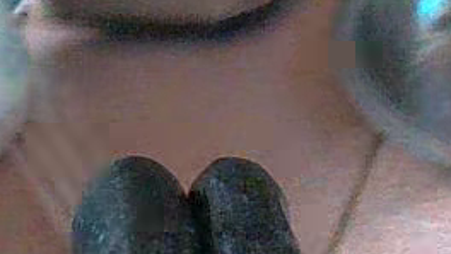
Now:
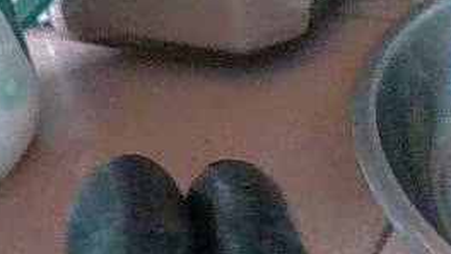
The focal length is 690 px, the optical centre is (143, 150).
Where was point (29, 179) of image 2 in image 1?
[29, 147]
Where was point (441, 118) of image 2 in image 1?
[406, 59]
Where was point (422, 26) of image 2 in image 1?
out of view
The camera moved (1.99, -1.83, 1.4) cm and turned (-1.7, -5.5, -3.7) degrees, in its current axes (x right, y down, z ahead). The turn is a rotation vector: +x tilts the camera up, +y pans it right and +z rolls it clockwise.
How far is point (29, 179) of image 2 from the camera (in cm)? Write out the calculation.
In image 1: (29, 147)
Lens distortion: small
Corrected for the turn = (29, 147) rotated by (1.7, 5.5, 3.7) degrees = (97, 122)
Shift in x = 97 − 29 = 68 px
Pixels from centre = 97 − 143 = -46 px
Depth = (focal length × move right − pixels from centre × move ahead) ÷ shift = (690 × 1.99 − (-46) × 1.4) ÷ 68 = (1373.1 − (-64.4)) ÷ 68 = 1437.5 ÷ 68 = 21.1 cm
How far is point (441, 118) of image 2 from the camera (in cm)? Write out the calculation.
In image 1: (406, 59)
Lens distortion: small
Corrected for the turn = (406, 59) rotated by (1.7, 5.5, 3.7) degrees = (493, 54)
Shift in y = 54 − 118 = -64 px
Pixels from centre = 54 − 150 = -96 px
Depth = (focal length × move down − pixels from centre × move ahead) ÷ shift = (690 × (-1.83) − (-96) × 1.4) ÷ (-64) = (-1262.7 − (-134.4)) ÷ (-64) = -1128.3 ÷ (-64) = 17.6 cm
